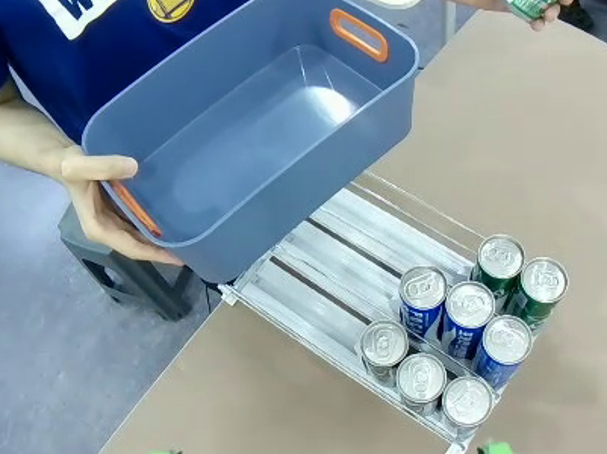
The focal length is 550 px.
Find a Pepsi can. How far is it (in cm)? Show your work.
Location: (423, 283)
Edges: (401, 301), (444, 301)
Size in the image = 444 − 401 = 43 px
True size ≈ 4.4 cm
Depth = focal length × true size / size in the image = 550 × 4.4 / 43 = 56.3 cm
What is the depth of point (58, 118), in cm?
62.1
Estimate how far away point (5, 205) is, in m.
2.034
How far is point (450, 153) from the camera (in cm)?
78.2
